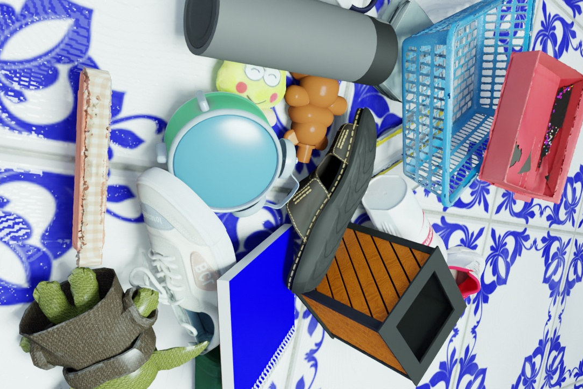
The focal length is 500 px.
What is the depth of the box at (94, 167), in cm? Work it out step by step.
Opposite edges: (96, 68), (88, 267)
Physical span across the line of sight ≈ 18.9 cm
Apparent span = √((96 − 88)² + (267 − 68)²) = 199 px
Distance from the camera = focal length × physical span ÷ apparent span = 500 × 18.9 ÷ 199 = 47.5 cm
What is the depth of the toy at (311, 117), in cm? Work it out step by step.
Opposite edges: (306, 75), (306, 163)
Physical span across the line of sight ≈ 11.7 cm
Apparent span = 163 − 75 = 88 px
Distance from the camera = focal length × physical span ÷ apparent span = 500 × 11.7 ÷ 88 = 66.5 cm
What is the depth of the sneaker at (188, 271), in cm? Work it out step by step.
Opposite edges: (152, 168), (207, 352)
Physical span across the line of sight ≈ 20.8 cm
Apparent span = √((207 − 152)² + (352 − 168)²) = 192 px
Distance from the camera = focal length × physical span ÷ apparent span = 500 × 20.8 ÷ 192 = 54.2 cm
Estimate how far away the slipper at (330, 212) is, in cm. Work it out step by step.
Opposite edges: (369, 112), (287, 286)
Physical span across the line of sight ≈ 26.2 cm
Apparent span = √((369 − 287)² + (286 − 112)²) = 192 px
Distance from the camera = focal length × physical span ÷ apparent span = 500 × 26.2 ÷ 192 = 68.2 cm
